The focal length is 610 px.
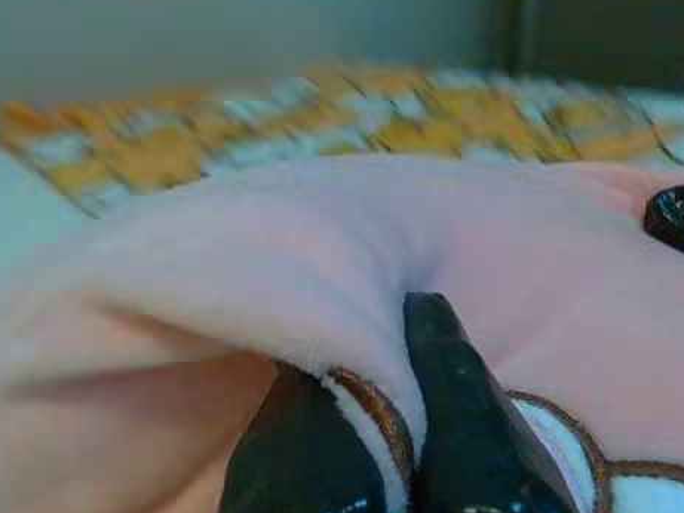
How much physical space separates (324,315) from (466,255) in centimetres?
5.6

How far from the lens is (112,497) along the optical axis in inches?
3.56

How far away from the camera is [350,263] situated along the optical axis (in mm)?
80

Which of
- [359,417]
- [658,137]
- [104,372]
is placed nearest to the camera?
[359,417]

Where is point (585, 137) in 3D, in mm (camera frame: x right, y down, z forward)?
(309, -151, 783)

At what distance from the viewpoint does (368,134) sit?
848mm

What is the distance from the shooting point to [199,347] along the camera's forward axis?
7.6 cm

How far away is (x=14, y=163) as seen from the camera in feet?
2.824

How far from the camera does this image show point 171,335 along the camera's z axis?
3.07 inches

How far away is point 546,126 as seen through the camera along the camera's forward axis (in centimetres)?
82.4

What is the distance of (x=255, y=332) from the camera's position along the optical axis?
0.067m

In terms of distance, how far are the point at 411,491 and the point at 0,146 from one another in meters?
1.031

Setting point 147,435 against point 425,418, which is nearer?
point 425,418

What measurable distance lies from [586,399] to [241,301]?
67 mm

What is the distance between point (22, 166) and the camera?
84.5 cm

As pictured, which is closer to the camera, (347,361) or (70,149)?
(347,361)

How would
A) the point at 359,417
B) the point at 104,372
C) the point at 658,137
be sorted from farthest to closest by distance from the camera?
the point at 658,137, the point at 104,372, the point at 359,417

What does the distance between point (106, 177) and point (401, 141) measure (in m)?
0.391

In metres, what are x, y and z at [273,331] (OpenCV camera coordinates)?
(-0.008, 0.008, 0.067)

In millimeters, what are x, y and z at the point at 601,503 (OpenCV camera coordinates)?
(38, 36, 89)

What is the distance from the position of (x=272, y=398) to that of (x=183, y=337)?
0.061ft

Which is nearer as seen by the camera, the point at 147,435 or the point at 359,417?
the point at 359,417

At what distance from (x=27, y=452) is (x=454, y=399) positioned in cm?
6.7
